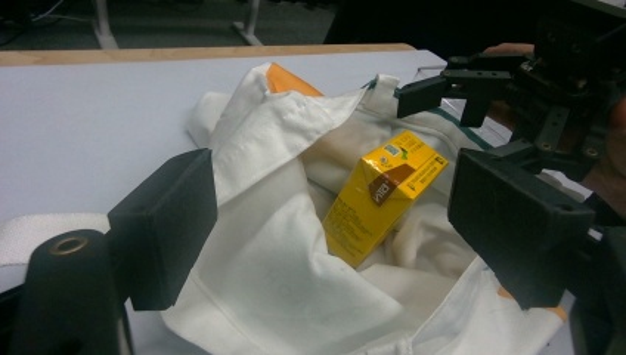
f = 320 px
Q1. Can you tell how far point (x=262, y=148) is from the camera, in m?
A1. Maybe 0.20 meters.

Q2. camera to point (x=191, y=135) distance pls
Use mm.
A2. Roughly 309 millimeters.

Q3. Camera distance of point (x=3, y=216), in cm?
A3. Looks like 21 centimeters.

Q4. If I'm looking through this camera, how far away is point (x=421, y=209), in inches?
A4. Approximately 11 inches.

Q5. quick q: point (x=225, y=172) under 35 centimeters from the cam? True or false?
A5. True.

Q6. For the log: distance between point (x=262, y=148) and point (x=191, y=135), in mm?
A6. 144 millimeters

